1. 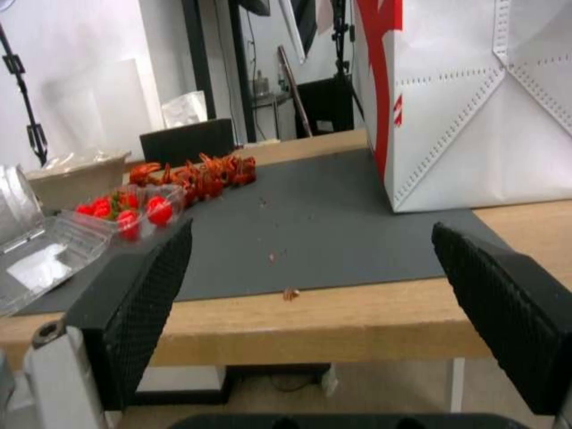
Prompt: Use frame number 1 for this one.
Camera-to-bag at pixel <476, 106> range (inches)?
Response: 9.9 in

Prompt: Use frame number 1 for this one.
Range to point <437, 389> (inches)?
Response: 43.2 in

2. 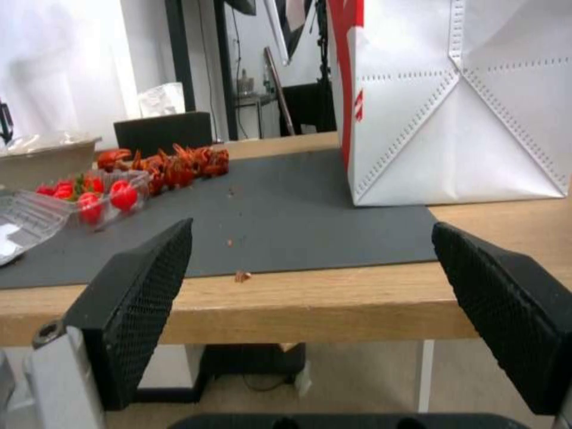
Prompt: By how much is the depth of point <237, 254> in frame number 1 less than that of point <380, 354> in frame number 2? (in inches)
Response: 39.4 in

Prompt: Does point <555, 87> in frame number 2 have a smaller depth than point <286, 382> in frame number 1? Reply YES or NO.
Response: YES

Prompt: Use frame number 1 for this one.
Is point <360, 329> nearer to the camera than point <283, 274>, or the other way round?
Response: Point <360, 329>

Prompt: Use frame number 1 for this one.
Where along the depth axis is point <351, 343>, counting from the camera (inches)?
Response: 6.6 in

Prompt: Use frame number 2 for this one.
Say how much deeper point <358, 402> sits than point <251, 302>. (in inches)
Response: 36.6 in

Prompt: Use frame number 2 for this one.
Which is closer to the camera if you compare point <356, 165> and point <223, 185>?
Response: Point <356, 165>

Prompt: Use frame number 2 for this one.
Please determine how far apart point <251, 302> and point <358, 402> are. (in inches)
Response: 43.1 in

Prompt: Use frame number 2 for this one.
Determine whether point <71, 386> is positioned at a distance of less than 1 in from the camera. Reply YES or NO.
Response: NO

